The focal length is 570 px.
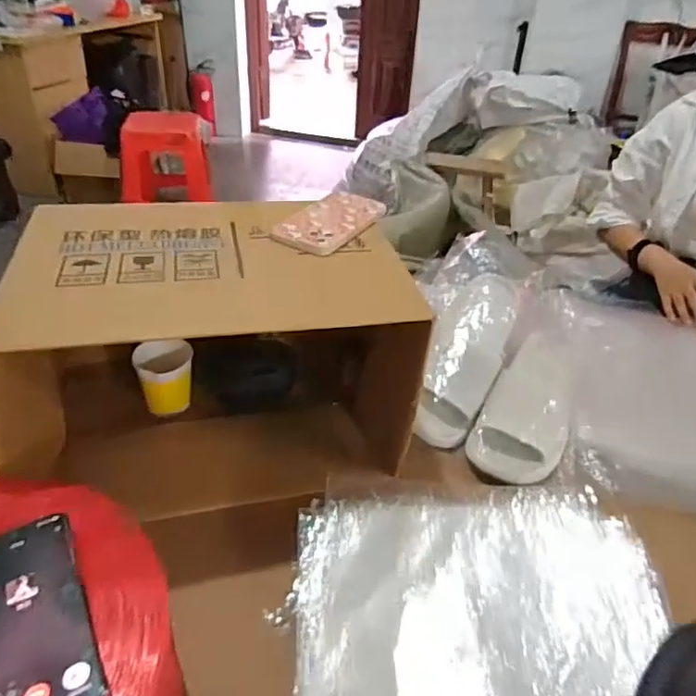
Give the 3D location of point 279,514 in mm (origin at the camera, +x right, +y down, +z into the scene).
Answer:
(-72, 177, 631)

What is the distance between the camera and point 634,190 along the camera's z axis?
1194 millimetres

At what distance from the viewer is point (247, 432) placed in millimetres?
798

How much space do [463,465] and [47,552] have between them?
1.501ft

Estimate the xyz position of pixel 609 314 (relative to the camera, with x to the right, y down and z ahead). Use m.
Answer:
(0.503, -0.066, 1.063)

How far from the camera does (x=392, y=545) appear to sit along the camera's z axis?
596mm

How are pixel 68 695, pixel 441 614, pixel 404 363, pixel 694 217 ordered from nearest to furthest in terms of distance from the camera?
pixel 68 695
pixel 441 614
pixel 404 363
pixel 694 217

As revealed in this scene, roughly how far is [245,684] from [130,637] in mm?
176

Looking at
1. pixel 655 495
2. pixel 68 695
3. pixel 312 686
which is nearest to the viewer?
pixel 68 695

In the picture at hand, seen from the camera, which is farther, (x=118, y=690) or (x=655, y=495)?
(x=655, y=495)

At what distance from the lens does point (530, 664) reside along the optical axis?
20.48 inches

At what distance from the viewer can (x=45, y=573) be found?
45.1cm

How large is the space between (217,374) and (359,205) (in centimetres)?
29.9

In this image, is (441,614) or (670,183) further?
(670,183)

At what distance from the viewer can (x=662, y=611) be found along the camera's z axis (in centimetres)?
55.2

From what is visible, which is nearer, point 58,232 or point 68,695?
point 68,695

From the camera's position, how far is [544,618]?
55.0 cm

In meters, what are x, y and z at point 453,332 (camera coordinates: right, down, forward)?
(0.149, -0.023, 0.785)

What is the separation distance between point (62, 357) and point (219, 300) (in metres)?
0.38

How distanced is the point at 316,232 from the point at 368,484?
0.30 metres

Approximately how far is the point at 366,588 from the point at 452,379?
290 millimetres

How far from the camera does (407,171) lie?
4.739ft

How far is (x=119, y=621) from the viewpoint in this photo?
438 millimetres
